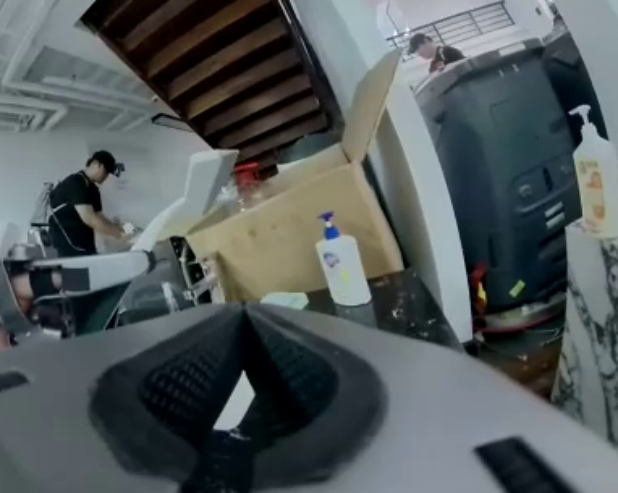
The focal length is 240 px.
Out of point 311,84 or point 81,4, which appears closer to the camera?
point 81,4

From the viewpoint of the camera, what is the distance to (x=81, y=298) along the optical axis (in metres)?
0.167

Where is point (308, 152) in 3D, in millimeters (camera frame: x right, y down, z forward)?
(11, -557, 1413)

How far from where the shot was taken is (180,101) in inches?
67.19

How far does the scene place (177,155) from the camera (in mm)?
3302

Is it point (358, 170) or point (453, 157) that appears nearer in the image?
point (358, 170)

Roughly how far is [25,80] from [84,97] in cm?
59.8

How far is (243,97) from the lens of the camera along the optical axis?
1.951 metres

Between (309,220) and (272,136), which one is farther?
(272,136)

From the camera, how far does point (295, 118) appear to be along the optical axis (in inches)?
90.45

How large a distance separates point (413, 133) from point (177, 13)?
1670mm

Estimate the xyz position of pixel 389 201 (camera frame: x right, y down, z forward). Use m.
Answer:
(0.491, -0.258, 1.501)

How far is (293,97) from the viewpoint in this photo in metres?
2.100

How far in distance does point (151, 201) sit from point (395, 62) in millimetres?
3281

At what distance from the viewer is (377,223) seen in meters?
0.573

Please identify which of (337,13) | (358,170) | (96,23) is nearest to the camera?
(358,170)

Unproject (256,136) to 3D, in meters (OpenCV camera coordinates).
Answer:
(-0.531, -1.170, 2.390)

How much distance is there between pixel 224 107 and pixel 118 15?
4.182 feet

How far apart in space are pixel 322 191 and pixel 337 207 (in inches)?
1.92

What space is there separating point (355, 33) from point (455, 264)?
80.9 cm

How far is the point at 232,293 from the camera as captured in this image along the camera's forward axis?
27.59 inches

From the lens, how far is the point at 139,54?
1.164 meters

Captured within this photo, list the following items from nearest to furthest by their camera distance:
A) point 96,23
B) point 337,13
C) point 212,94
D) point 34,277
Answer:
point 34,277, point 337,13, point 96,23, point 212,94
